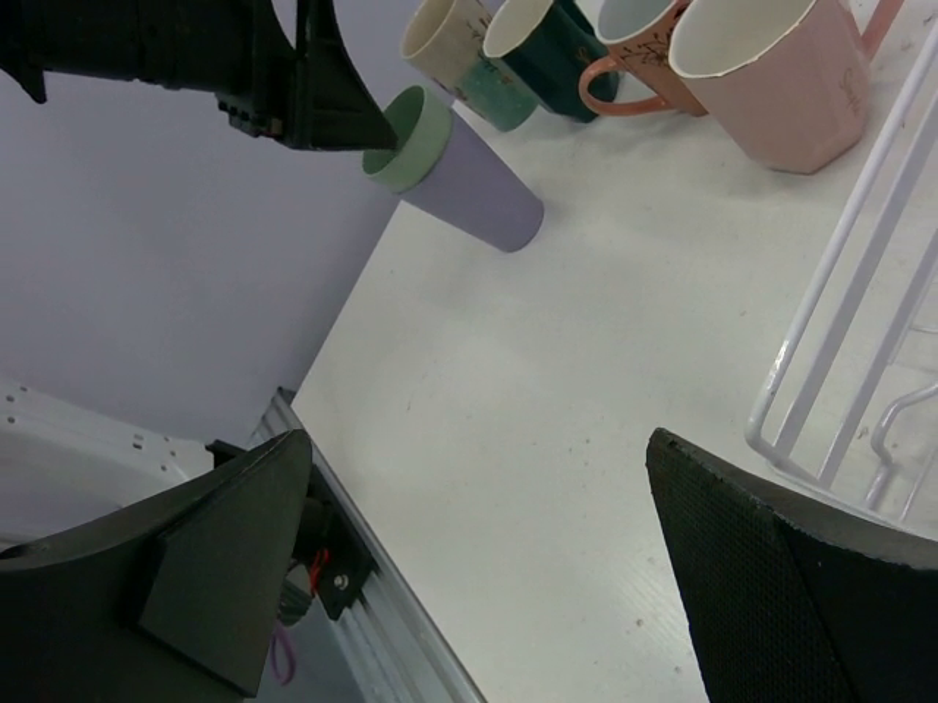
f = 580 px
(1) sideways move needed to align with the dish rack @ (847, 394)?
1. left: 19.5 cm
2. right: 19.5 cm
Solution: 2. right: 19.5 cm
(2) Does the TCP fall short of the dish rack after 4 cm along its heading?
1. Yes
2. No
Solution: 1. Yes
(3) How far from the tips of my gripper is the salmon mug @ (777, 69)?
1. 49.4 cm
2. 93.0 cm
3. 175.1 cm
4. 26.3 cm
Solution: 4. 26.3 cm
(4) How far in front of the end effector tip, along its axis, is the dark green mug @ (535, 37)?
1. 41.8 cm
2. 23.5 cm
3. 13.2 cm
4. 74.4 cm
Solution: 1. 41.8 cm
(5) Right or left: which way to slide the gripper toward the dark green mug @ (535, 37)?
1. right
2. left
Solution: 1. right
